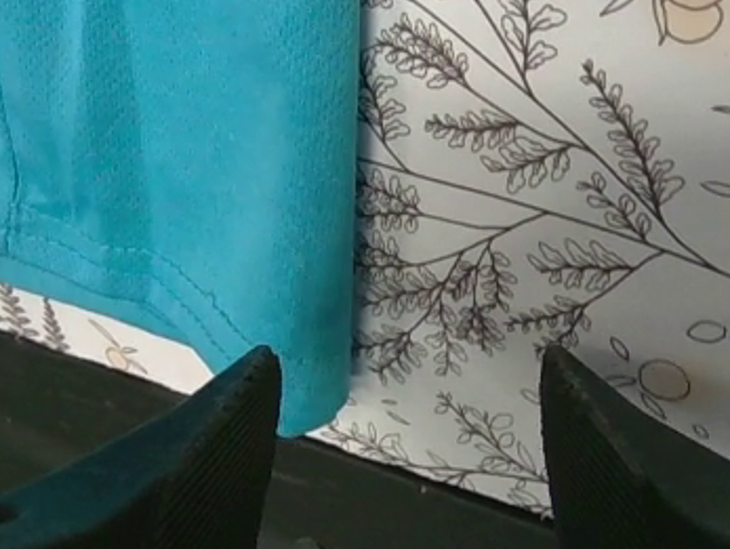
- How far away does the spot at pixel (249,215) sit from the point where this was shot?
(1) 3.0 in
(2) 4.3 in
(3) 6.2 in
(4) 2.1 in
- (3) 6.2 in
- Does the camera see the spot at pixel (70,207) from a shorter distance than the spot at pixel (684,179)?
(1) No
(2) Yes
- (1) No
- Which lies at a shorter distance from the camera: the spot at pixel (114,118) or the spot at pixel (674,423)?
(1) the spot at pixel (114,118)
(2) the spot at pixel (674,423)
- (2) the spot at pixel (674,423)
- whats closer to the camera the spot at pixel (343,76) or the spot at pixel (404,409)
(1) the spot at pixel (404,409)
(2) the spot at pixel (343,76)
- (2) the spot at pixel (343,76)
- Quick check: how far is the spot at pixel (674,423) from the spot at pixel (404,409)?
(1) 1.7 in
(2) 3.4 in
(3) 2.4 in
(4) 1.2 in
- (3) 2.4 in
